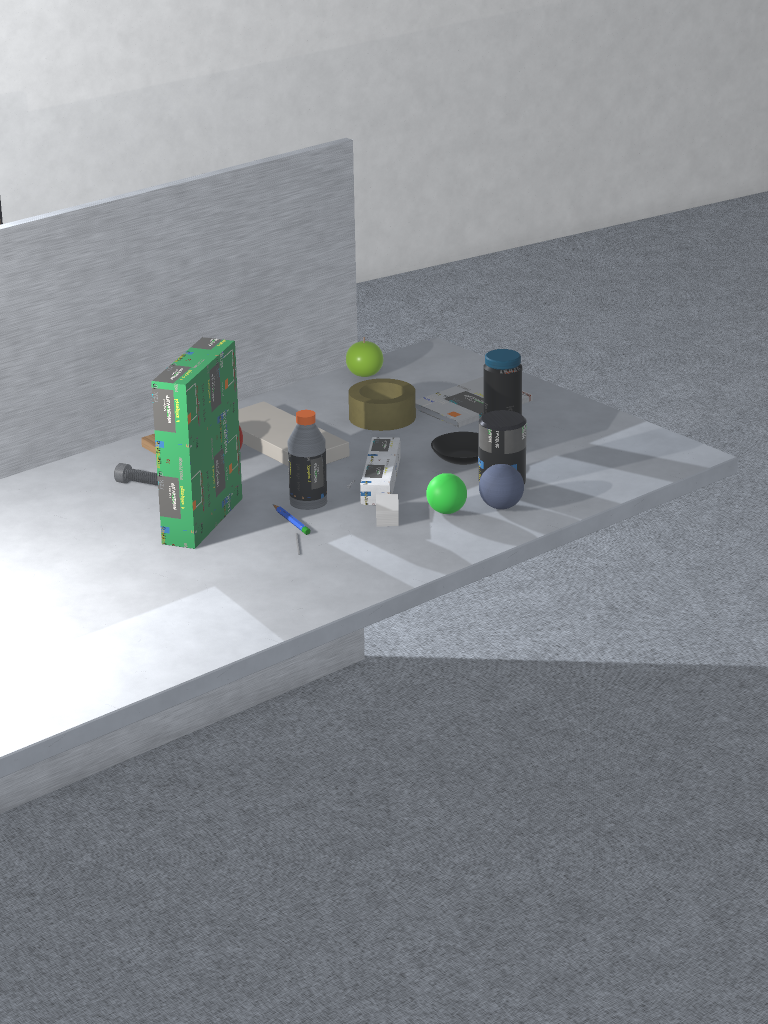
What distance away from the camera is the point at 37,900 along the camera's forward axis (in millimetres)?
3965

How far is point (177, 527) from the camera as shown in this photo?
3.431 metres

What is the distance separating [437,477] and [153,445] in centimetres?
51.7

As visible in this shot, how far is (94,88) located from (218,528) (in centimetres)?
287.5

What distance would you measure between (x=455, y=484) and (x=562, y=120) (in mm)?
3655

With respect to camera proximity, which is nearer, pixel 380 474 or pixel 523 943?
pixel 380 474

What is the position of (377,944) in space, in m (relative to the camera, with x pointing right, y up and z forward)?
(-0.011, -0.717, 3.835)

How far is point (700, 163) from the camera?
7.300 metres

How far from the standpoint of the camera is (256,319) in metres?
4.236

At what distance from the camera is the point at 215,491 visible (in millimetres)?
3484

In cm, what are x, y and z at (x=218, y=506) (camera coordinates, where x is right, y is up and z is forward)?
(-25.1, 0.8, 350.4)

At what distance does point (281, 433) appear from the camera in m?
3.759

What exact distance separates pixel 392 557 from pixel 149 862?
0.959 m

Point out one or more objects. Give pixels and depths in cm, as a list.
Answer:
- ball (501, 486): 350.2 cm
- block (387, 510): 348.7 cm

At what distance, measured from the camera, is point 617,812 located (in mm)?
4184

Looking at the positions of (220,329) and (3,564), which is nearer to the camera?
(3,564)

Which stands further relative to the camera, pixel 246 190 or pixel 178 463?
pixel 246 190

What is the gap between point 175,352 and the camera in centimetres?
413.7
